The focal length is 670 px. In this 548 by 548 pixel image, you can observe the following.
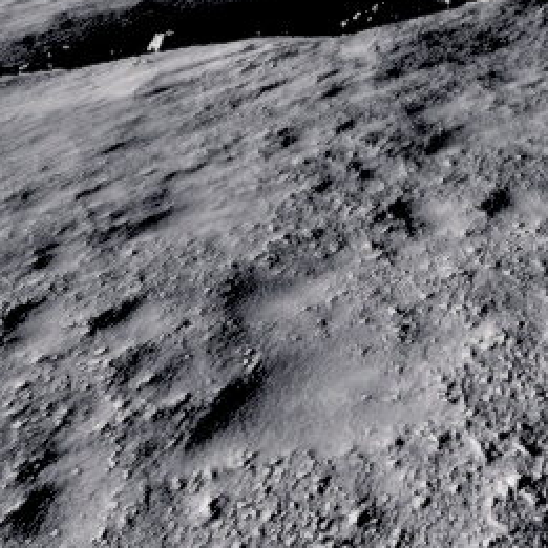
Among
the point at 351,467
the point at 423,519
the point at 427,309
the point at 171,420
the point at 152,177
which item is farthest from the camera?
the point at 152,177

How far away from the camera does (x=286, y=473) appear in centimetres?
418

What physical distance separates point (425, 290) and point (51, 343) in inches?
130

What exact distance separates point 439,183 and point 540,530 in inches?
199

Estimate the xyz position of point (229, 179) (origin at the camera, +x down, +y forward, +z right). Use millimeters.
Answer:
(-1388, 9509, -620)

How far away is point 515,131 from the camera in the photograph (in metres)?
9.03

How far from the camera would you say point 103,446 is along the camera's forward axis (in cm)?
469

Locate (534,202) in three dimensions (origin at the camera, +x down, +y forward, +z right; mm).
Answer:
(-784, 7017, 2773)

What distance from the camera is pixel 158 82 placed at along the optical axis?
17.1 metres

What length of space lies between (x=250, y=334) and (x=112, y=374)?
114 cm

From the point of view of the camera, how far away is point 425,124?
32.9 feet

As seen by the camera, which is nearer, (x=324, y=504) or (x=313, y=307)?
(x=324, y=504)

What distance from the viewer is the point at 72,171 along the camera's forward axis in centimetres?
1102

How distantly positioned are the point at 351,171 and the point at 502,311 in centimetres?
400

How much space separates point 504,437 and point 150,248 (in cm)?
467

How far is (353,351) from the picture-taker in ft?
17.3

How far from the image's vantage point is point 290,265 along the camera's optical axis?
266 inches

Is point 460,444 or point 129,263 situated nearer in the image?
point 460,444

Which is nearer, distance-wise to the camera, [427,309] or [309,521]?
[309,521]

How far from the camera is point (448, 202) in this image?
7411mm

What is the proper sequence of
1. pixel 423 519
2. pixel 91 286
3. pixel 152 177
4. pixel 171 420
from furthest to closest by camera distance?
pixel 152 177
pixel 91 286
pixel 171 420
pixel 423 519

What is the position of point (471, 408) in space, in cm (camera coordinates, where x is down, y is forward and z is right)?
(84, 444, 128)

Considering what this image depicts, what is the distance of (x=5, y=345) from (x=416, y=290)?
3653 millimetres
